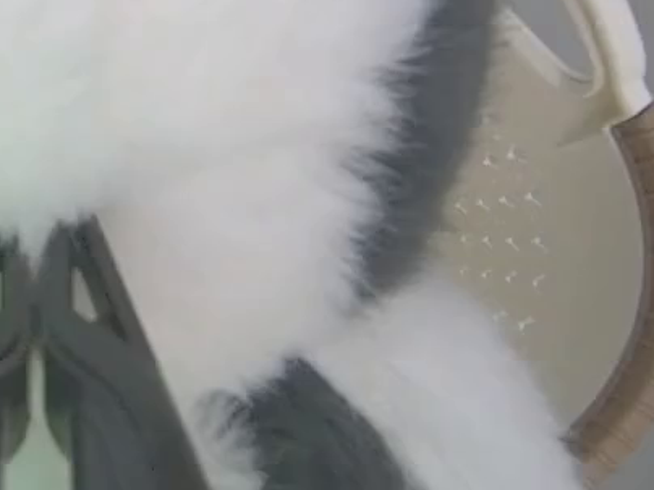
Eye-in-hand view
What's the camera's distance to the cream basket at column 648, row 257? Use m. 0.225 metres.
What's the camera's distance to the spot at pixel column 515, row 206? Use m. 0.264 metres.
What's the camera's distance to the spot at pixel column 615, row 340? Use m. 0.229 metres.
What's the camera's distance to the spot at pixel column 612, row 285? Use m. 0.234 metres.
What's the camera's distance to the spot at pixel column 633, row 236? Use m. 0.228 metres.
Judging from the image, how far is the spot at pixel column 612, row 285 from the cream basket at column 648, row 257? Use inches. 0.5 inches.
